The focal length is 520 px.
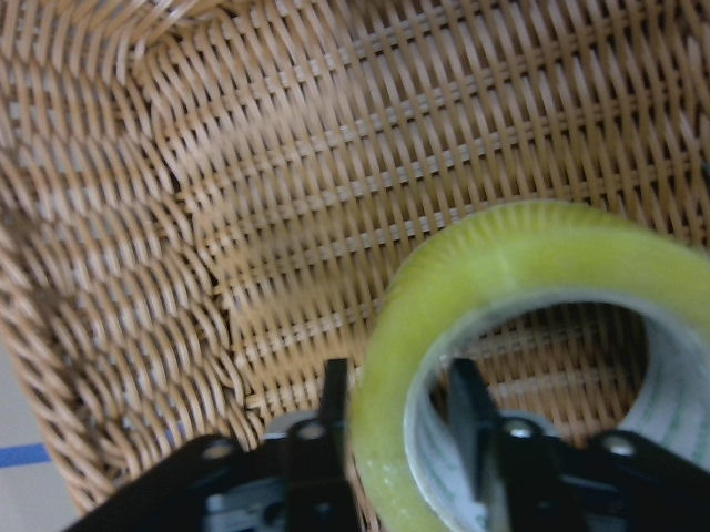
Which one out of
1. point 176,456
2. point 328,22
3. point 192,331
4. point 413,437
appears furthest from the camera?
point 192,331

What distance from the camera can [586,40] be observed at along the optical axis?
0.18m

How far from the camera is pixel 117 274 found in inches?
7.78

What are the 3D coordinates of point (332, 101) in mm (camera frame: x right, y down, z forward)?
(-12, -60, 191)

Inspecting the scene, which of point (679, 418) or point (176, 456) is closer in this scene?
point (176, 456)

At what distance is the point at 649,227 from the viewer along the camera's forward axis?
0.608 ft

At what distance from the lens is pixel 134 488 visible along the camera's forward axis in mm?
101

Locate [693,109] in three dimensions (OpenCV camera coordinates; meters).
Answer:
(0.112, -0.053, 0.175)

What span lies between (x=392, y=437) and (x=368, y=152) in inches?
4.01

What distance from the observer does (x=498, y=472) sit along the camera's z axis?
0.10m

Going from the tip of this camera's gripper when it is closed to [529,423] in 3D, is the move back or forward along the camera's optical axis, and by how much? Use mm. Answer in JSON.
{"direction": "back", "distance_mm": 44}

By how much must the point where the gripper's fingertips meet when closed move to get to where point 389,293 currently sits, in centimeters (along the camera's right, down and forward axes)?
(-0.3, -2.9, 0.6)

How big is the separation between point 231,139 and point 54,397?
0.11m

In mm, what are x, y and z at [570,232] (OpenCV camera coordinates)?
(54, -8, 135)

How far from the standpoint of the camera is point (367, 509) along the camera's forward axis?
203mm

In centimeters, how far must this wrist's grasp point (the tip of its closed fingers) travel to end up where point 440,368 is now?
4.0

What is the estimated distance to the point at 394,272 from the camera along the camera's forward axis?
201 mm

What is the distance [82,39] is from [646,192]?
20.6 cm

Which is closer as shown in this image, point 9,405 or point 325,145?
point 325,145

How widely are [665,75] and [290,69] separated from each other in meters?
0.13

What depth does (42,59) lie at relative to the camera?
177 mm

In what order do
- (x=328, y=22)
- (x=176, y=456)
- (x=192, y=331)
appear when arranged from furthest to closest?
1. (x=192, y=331)
2. (x=328, y=22)
3. (x=176, y=456)

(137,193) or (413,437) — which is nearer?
(413,437)

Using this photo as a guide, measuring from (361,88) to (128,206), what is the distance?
0.10 metres

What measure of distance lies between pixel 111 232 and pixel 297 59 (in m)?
0.10

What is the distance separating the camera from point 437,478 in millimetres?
164

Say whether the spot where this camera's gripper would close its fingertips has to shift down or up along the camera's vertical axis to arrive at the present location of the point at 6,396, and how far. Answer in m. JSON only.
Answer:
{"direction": "down", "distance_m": 0.020}
